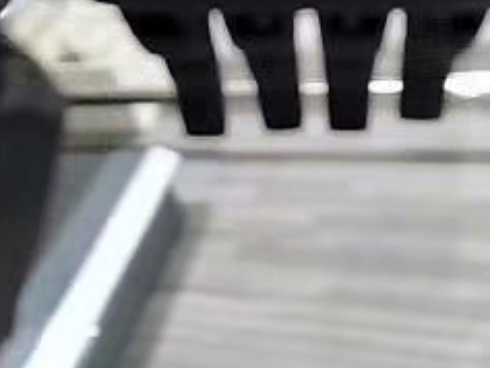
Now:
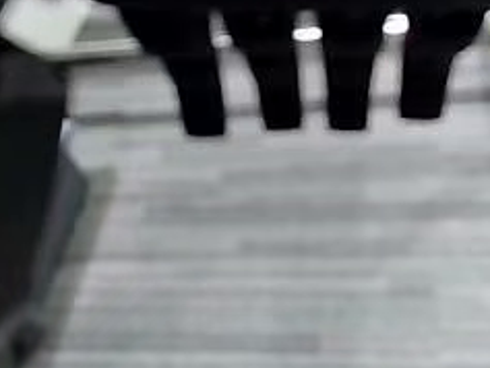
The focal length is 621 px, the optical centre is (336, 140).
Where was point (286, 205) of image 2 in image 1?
[377, 255]
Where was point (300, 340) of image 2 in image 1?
out of view
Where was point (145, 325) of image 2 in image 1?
[229, 363]
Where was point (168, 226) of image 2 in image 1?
[258, 264]
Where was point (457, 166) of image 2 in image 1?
out of view
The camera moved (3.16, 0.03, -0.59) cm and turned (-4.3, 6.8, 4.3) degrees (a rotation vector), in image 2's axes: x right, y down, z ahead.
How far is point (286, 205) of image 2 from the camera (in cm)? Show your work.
Match in image 1: (377, 255)
Lens distortion: small
Corrected for the turn = (377, 255) rotated by (4.3, -6.8, -4.3) degrees = (310, 207)
Shift in x = 310 - 286 = 24 px
Pixels from centre = 310 - 336 = -26 px
Depth = (focal length * move right - pixels from centre * move ahead) / shift = (621 * 3.16 - (-26) * (-0.59)) / 24 = (1962.36 - 15.34) / 24 = 1947.02 / 24 = 81.1 cm
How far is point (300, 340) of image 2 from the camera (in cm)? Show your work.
Match in image 1: out of view, so can't triangulate
Estimated depth: about 68.1 cm
